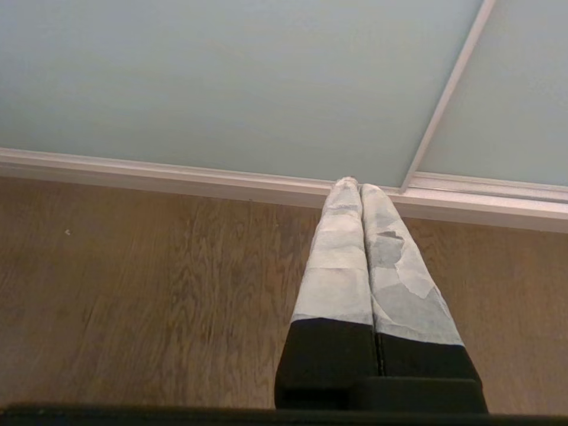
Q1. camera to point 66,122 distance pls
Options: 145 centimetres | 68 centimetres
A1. 68 centimetres

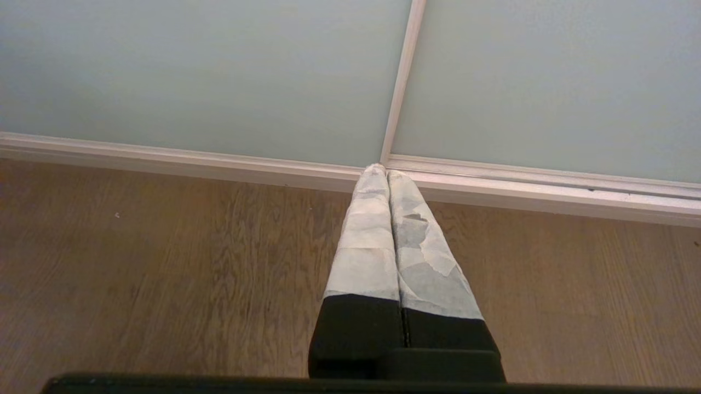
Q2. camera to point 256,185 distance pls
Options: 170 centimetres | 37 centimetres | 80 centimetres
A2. 80 centimetres

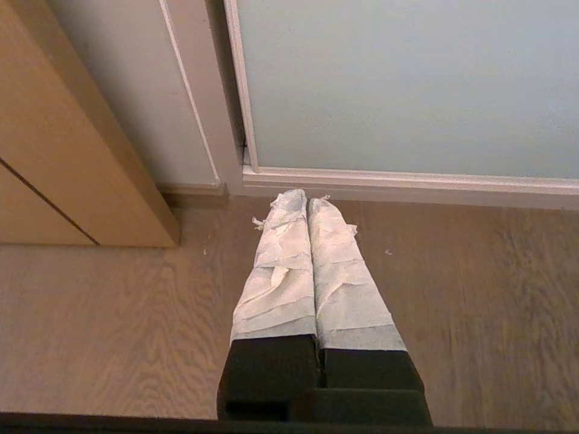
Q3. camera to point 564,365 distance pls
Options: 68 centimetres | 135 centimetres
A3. 68 centimetres

